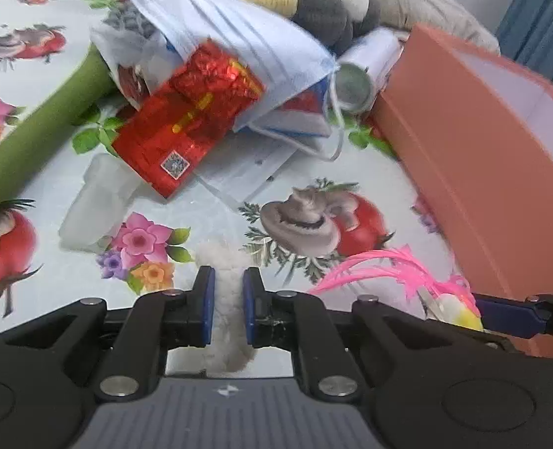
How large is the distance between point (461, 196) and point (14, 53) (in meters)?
0.445

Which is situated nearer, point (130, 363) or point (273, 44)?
point (130, 363)

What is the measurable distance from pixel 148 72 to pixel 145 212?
0.100 metres

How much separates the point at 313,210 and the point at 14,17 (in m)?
0.414

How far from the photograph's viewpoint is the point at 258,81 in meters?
0.237

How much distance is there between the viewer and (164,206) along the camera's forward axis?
0.766ft

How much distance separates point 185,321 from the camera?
0.307ft

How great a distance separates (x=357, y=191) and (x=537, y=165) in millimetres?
150

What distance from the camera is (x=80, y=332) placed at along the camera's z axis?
7.5 cm

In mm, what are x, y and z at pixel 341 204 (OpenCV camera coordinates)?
(50, -15, 287)

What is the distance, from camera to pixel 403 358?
7.1cm

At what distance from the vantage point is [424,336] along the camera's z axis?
83 millimetres

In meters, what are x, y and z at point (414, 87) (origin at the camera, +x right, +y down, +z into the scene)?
(0.137, -0.128, 0.325)

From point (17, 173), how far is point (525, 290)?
355 mm

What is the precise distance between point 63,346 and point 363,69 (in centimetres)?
35.3

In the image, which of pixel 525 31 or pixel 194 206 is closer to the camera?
pixel 194 206

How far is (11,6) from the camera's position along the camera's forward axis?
1.047ft

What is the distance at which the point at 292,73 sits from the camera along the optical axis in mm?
238

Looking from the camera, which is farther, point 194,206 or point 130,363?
point 194,206

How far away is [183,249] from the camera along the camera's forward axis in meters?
0.218

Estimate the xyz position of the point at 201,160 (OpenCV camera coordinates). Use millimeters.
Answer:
(-54, -46, 260)

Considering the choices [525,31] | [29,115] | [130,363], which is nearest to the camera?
[130,363]

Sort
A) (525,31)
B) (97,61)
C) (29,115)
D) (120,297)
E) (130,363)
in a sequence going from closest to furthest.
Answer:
(130,363) → (120,297) → (29,115) → (97,61) → (525,31)
